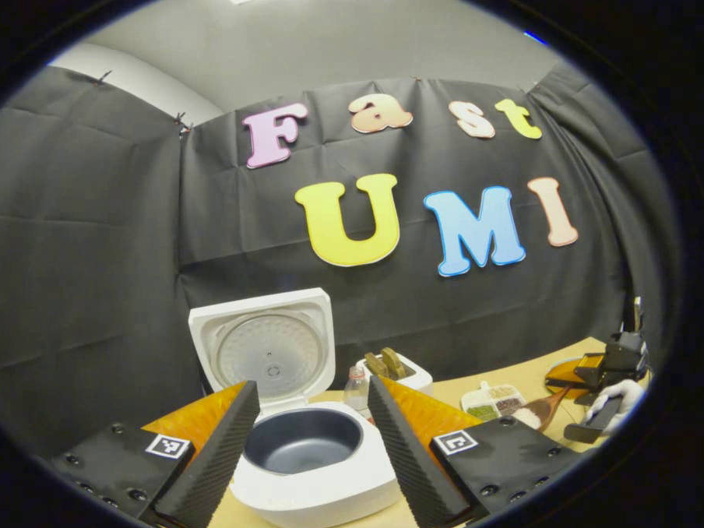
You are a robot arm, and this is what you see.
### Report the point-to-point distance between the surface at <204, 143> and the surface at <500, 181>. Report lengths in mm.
1333 mm

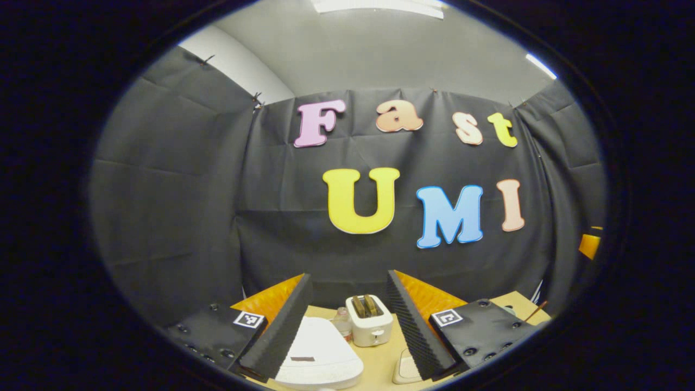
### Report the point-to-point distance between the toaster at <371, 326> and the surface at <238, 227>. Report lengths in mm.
865 mm

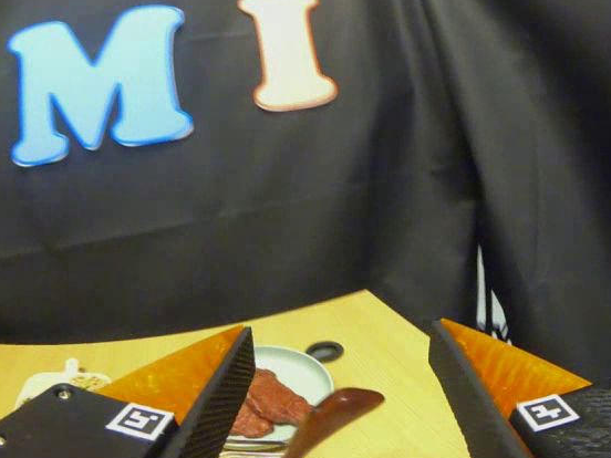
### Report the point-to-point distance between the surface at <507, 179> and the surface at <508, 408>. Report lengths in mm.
647 mm

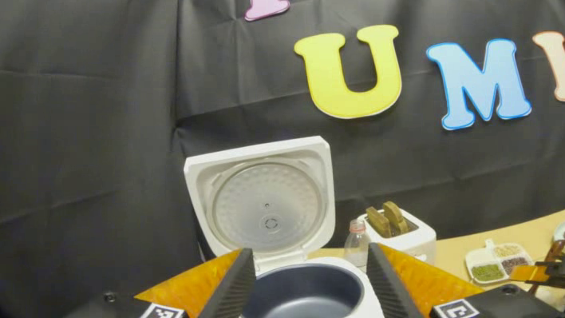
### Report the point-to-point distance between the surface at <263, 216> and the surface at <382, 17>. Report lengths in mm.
817 mm

